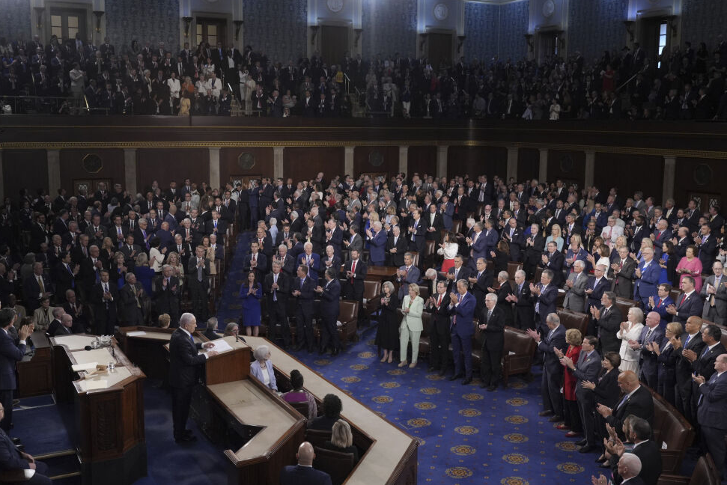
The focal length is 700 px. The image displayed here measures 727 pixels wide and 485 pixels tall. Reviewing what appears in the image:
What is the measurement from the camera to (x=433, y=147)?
2706cm

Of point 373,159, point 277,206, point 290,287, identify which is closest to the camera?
point 290,287

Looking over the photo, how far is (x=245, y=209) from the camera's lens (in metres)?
21.4

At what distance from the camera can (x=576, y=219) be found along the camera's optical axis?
15799mm

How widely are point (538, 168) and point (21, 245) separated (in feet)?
54.0

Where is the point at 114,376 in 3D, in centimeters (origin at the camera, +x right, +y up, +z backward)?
(-291, -156, -825)

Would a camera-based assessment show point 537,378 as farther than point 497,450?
Yes

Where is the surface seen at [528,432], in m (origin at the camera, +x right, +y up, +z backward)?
(2.25, -2.60, -9.60)

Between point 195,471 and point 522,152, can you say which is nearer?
point 195,471

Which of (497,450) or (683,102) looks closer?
(497,450)

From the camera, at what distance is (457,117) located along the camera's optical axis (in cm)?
2660

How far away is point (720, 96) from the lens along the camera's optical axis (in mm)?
18661

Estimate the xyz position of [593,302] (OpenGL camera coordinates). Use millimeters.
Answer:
(3814, -1000, -11697)

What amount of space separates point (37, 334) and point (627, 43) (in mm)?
23174

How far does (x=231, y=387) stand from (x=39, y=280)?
17.8 ft

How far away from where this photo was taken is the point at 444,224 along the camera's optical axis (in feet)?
56.9

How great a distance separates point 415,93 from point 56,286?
1653 centimetres

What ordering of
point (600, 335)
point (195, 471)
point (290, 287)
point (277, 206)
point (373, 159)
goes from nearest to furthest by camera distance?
point (195, 471) < point (600, 335) < point (290, 287) < point (277, 206) < point (373, 159)

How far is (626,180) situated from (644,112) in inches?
82.7

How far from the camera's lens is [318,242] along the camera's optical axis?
52.8 ft

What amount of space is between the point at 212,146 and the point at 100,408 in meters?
16.7

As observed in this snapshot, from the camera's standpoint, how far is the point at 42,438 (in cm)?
880

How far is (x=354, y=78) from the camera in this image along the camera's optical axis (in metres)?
26.9
